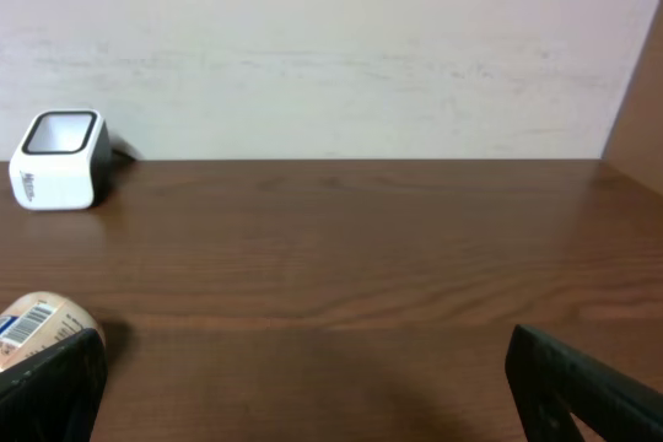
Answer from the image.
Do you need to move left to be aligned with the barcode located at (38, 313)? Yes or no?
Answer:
yes
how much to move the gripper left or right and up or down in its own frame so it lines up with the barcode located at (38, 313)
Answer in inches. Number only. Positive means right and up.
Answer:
(-6.2, -3.1)
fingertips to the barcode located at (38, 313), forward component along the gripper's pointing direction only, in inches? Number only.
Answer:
4.6
